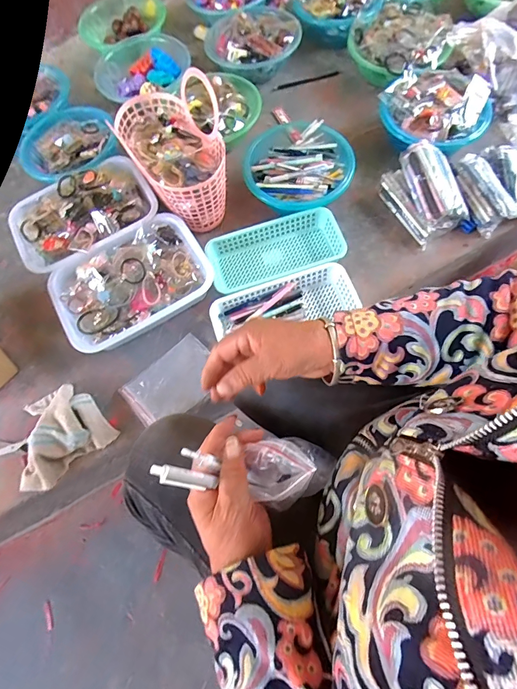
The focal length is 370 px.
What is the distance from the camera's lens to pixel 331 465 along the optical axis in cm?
39.6

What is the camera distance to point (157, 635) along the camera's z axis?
2.343ft

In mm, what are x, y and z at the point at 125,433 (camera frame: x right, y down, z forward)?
(-243, 163, 683)

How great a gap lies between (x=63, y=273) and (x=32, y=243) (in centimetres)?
12.1

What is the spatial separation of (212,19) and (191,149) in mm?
613

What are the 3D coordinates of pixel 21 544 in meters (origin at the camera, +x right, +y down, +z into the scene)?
(-0.498, 0.420, 0.785)

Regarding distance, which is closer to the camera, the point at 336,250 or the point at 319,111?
the point at 336,250

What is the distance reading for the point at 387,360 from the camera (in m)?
0.331

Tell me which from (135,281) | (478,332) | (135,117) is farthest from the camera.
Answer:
(135,117)

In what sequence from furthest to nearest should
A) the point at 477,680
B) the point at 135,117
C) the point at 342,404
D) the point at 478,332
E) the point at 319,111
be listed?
1. the point at 319,111
2. the point at 135,117
3. the point at 342,404
4. the point at 478,332
5. the point at 477,680

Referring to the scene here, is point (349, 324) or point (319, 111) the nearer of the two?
point (349, 324)

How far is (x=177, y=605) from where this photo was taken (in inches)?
28.83

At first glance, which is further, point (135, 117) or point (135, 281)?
point (135, 117)

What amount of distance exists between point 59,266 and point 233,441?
22.79 inches

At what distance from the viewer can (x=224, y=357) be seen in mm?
351

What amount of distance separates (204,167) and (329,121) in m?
0.490

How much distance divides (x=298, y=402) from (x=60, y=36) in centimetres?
139.7

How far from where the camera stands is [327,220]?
768mm

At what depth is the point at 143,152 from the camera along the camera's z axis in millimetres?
736

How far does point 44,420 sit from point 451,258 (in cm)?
82.5

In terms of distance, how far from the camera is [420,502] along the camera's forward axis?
19.0 centimetres

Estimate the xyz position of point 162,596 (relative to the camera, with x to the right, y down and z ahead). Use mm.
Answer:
(-189, 495, 734)

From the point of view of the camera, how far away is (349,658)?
20.0cm
